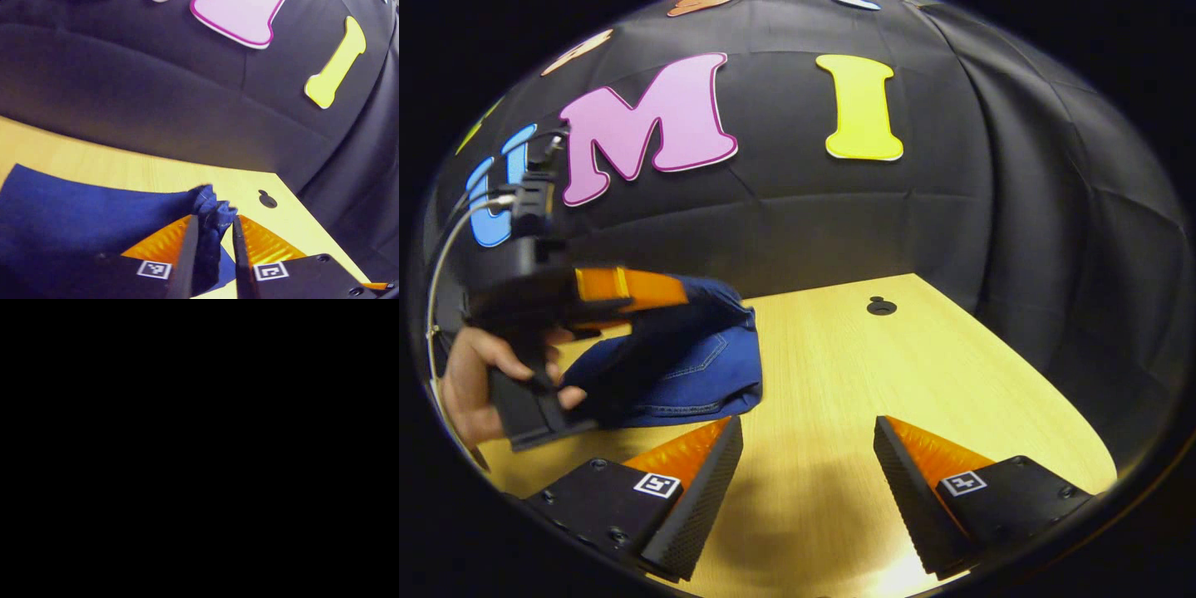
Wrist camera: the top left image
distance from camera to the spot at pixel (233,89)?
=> Its depth is about 28 centimetres.
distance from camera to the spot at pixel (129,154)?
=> Its depth is about 36 centimetres.
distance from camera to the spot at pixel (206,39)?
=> Its depth is about 21 centimetres.
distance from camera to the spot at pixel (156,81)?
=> Its depth is about 24 centimetres.
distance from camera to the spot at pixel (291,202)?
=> Its depth is about 46 centimetres.
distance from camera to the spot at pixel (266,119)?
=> Its depth is about 34 centimetres.
